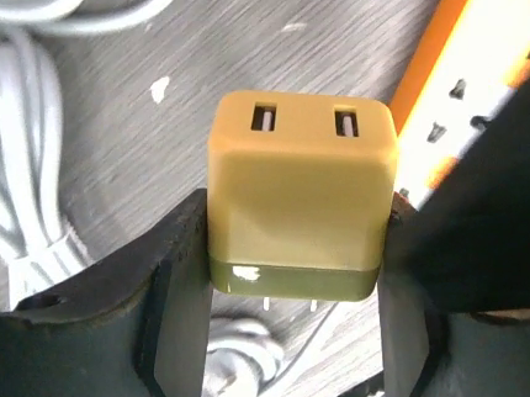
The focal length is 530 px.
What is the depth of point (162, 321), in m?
0.09
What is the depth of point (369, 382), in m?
0.30
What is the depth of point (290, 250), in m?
0.12
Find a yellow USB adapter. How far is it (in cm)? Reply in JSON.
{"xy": [302, 147], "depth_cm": 10.7}
